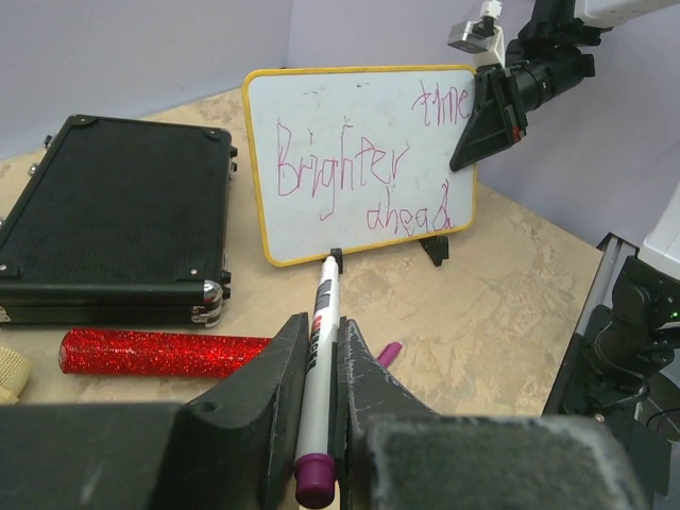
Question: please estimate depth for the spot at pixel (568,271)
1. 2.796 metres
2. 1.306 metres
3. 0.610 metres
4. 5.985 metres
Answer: 3.

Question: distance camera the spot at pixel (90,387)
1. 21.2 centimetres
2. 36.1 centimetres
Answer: 2.

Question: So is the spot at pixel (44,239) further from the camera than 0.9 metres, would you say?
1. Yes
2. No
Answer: 2.

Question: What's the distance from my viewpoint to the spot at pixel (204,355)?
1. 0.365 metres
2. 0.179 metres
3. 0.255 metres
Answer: 1.

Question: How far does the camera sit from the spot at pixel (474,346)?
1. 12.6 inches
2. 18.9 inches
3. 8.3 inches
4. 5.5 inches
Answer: 2.

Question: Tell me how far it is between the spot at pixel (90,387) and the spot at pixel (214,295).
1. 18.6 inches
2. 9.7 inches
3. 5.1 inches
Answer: 3.

